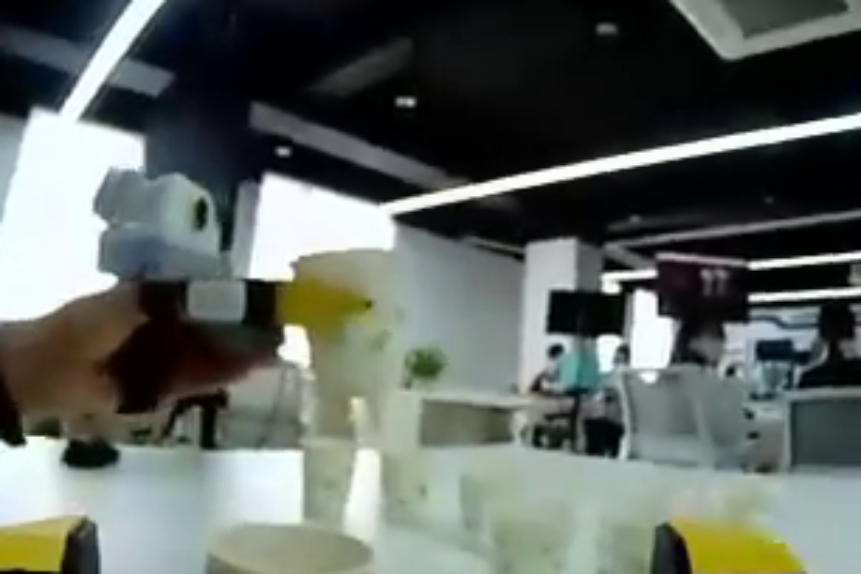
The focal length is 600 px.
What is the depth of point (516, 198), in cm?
595.6
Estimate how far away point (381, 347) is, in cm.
31.9
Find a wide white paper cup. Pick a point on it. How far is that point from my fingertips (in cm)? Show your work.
Where the fingertips would meet: at (414, 503), depth ≈ 12.8 cm
Wide white paper cup: at (358, 355), depth ≈ 31.6 cm
Ahead = object depth − fingertip depth = 31.6 − 12.8 = 18.8 cm
Right of the fingertips ≈ -1.5 cm
Down from the fingertips ≈ -0.4 cm
Distance = √(ahead² + right² + down²) = √(18.8² + (-1.5)² + (-0.4)²) = 18.9 cm
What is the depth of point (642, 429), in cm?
218.1
